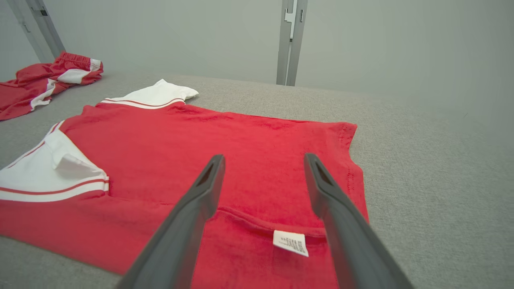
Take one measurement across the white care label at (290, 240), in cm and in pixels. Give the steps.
Physical span ≈ 2.6 cm
Endpoints: (273, 234), (305, 245)
Span in the image = sqrt((305 - 273)^2 + (245 - 234)^2) = 34 px
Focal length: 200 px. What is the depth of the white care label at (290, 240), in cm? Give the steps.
Depth = focal length * physical span / span in the image = 200 * 2.6 / 34 = 15.3 cm
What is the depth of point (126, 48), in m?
0.81
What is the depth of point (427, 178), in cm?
24.3
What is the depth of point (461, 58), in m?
0.60
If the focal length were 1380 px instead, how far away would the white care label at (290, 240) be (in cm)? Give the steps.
Depth = focal length * physical span / span in the image = 1380 * 2.6 / 34 = 105.5 cm
